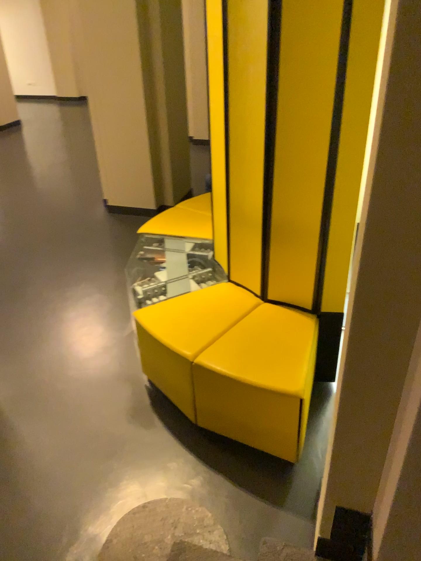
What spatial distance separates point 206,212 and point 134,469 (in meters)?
1.85

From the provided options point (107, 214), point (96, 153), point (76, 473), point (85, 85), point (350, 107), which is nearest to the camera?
point (350, 107)

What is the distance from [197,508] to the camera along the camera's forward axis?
1.87 metres

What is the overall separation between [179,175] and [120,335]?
239cm

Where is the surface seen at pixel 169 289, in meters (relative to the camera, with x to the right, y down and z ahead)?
(-0.23, 0.09, 2.70)

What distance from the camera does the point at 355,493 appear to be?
123 cm

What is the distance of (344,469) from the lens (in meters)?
1.19

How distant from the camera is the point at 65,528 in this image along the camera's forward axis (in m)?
1.94

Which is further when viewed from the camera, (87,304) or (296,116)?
(87,304)

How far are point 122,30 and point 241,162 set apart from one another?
97.2 inches

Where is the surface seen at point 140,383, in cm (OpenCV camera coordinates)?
(-40, 63, 268)

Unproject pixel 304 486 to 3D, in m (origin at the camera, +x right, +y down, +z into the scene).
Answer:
(0.42, 0.94, 2.07)

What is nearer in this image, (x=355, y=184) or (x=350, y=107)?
(x=350, y=107)

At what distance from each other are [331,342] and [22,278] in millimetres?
2523

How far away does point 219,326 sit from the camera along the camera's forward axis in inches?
90.3

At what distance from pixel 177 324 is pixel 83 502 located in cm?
89

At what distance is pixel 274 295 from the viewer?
8.07 feet

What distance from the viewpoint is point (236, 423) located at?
2.13m

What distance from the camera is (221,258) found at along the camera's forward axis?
8.93 ft

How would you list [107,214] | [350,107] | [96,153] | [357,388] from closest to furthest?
[357,388] → [350,107] → [96,153] → [107,214]

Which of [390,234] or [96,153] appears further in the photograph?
[96,153]

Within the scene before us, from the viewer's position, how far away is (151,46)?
412 centimetres

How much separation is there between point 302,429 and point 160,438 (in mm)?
716
